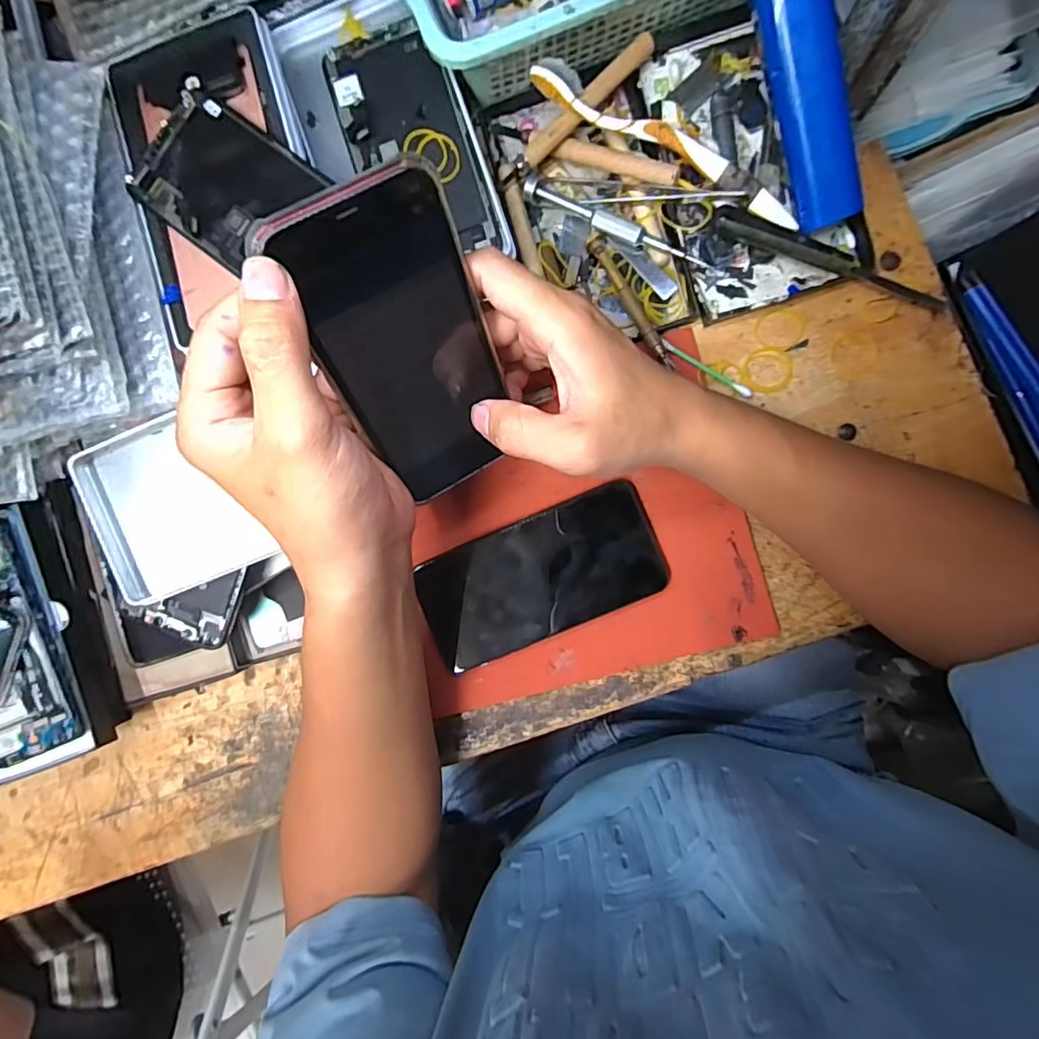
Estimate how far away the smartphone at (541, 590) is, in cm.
35.3
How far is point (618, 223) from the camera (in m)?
0.335
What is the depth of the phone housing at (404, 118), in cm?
34.1
